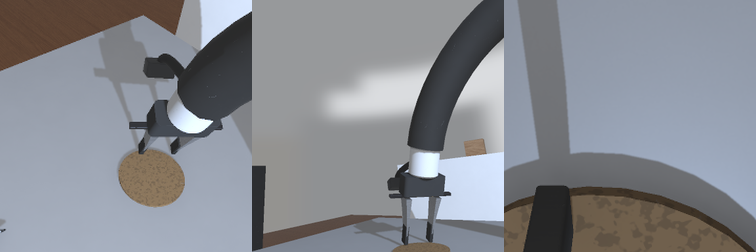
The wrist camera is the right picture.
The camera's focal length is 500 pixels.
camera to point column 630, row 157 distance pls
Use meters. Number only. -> 0.115
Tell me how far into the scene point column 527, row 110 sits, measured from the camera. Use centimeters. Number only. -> 11.2
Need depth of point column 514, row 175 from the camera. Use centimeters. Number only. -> 11.8
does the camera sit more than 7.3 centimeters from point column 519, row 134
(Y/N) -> Y
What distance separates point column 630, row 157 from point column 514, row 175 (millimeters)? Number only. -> 28
